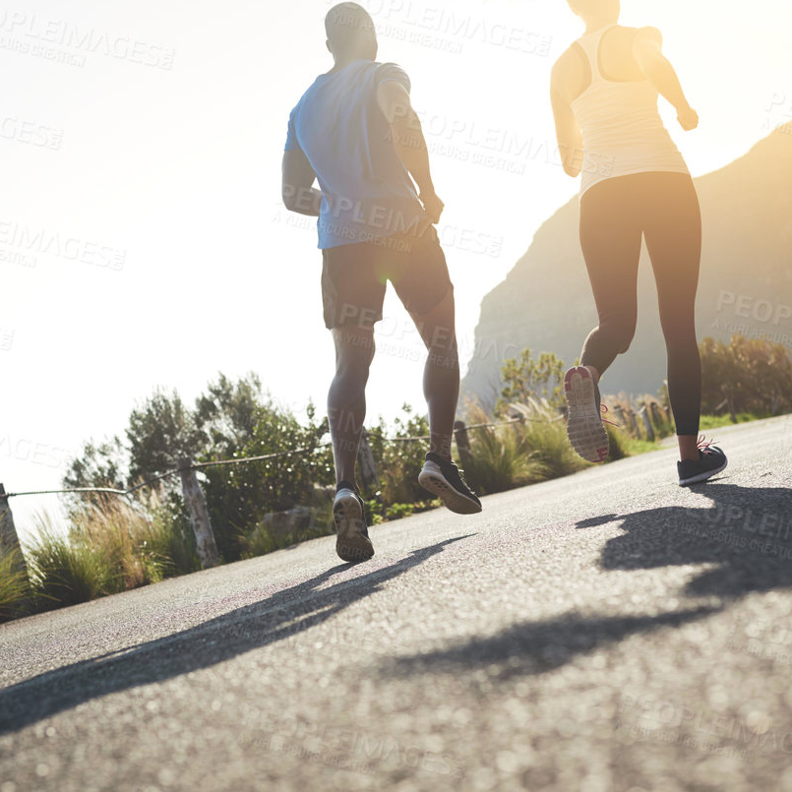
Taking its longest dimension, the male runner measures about 5.5 feet.
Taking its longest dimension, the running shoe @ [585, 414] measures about 0.9 feet.
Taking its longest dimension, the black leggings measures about 2.6 feet.
